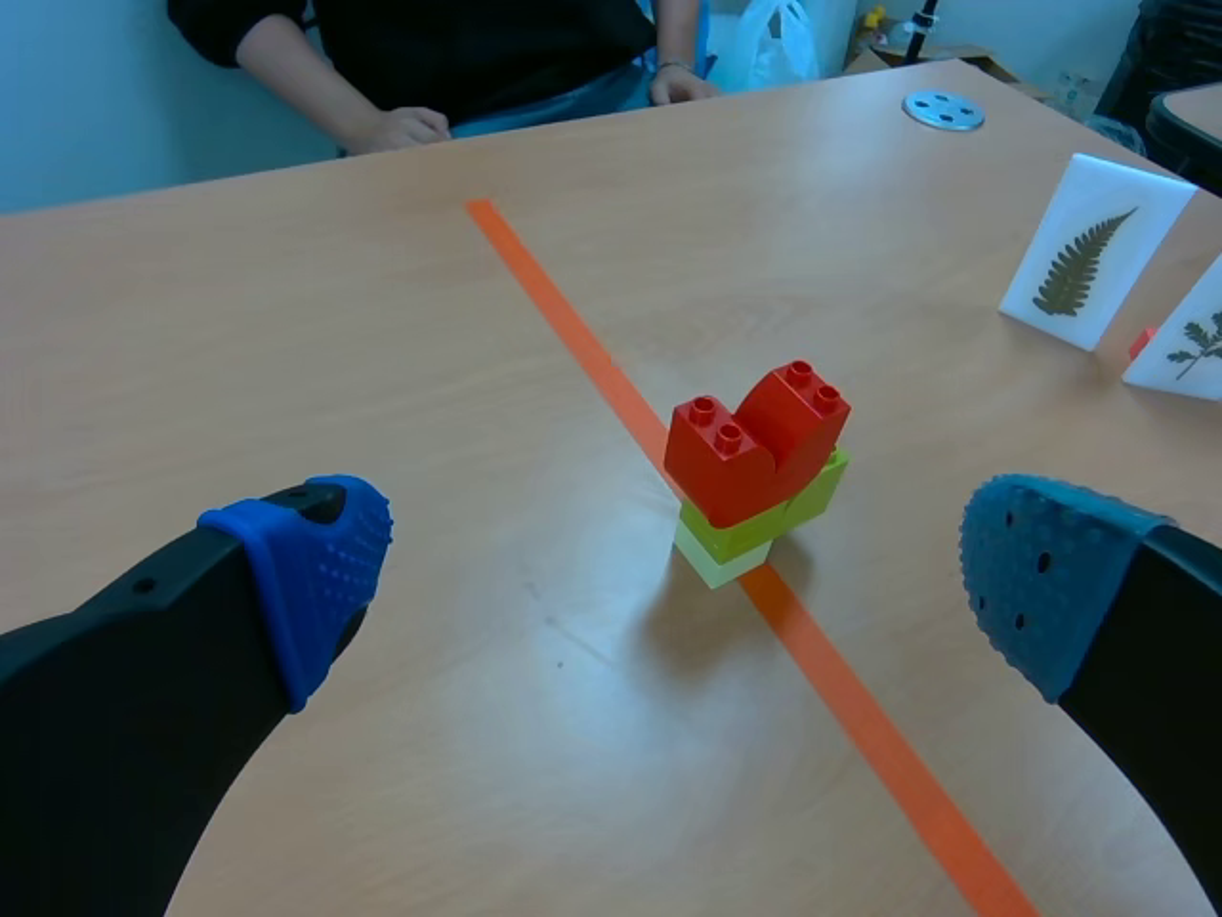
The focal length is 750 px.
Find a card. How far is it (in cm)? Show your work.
Location: (1110, 218)
Edges: (1053, 335), (1135, 171)
Size in pixels = sqrt((1135 - 1053)**2 + (335 - 171)**2) = 183 px
Real size ~ 10.5 cm
Depth = focal length * real size / size in pixels = 750 * 10.5 / 183 = 43.0 cm
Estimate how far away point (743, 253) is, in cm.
52.5
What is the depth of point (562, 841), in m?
0.268
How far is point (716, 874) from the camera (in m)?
0.265
